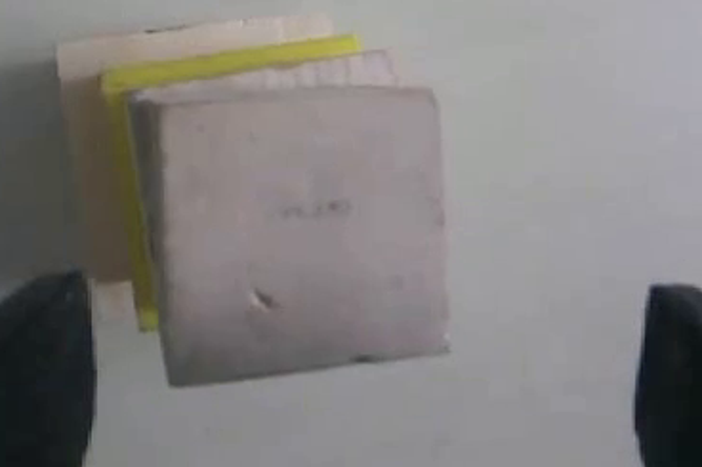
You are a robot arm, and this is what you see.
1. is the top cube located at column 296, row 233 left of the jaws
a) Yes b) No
a
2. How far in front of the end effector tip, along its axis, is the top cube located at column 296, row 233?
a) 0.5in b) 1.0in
a
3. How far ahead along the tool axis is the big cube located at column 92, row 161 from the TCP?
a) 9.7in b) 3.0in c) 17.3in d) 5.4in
d
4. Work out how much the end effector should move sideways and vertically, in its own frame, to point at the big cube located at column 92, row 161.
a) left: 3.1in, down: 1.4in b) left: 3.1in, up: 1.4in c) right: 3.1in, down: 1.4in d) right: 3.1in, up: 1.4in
a
